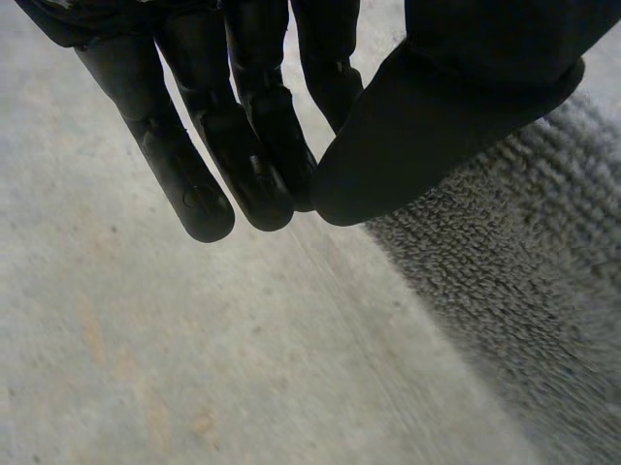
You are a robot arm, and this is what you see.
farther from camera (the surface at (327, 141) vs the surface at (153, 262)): the surface at (327, 141)
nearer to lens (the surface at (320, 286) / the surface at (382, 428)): the surface at (382, 428)
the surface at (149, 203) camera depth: 0.64 m
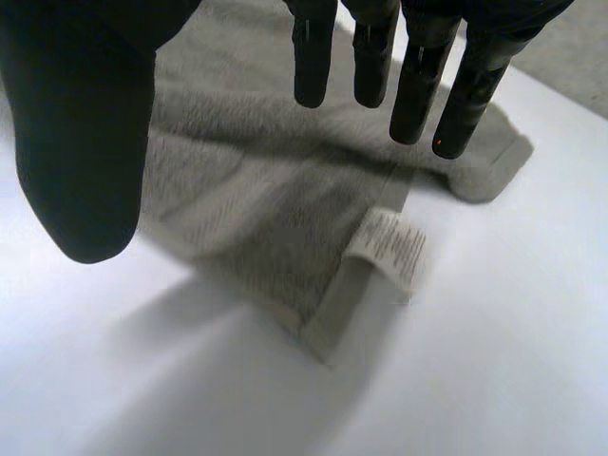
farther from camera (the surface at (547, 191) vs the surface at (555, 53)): the surface at (555, 53)
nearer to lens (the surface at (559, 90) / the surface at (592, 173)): the surface at (592, 173)
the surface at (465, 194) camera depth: 0.36 m
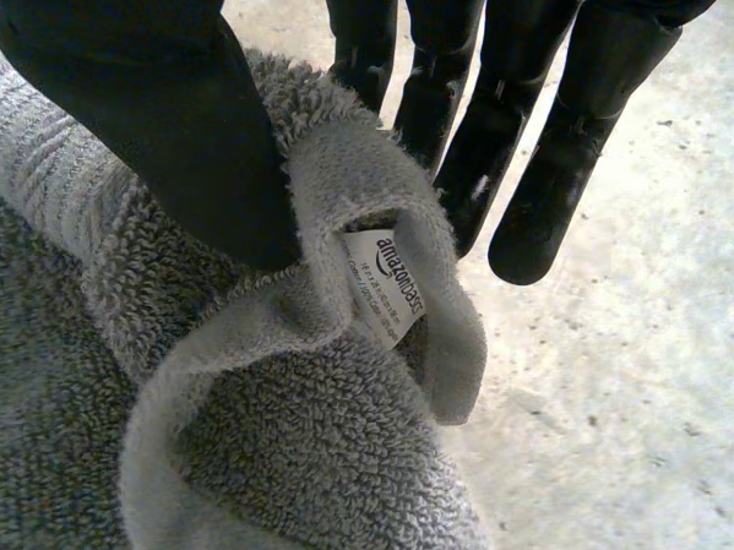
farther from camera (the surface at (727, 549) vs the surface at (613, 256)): the surface at (613, 256)
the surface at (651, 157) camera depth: 0.70 m
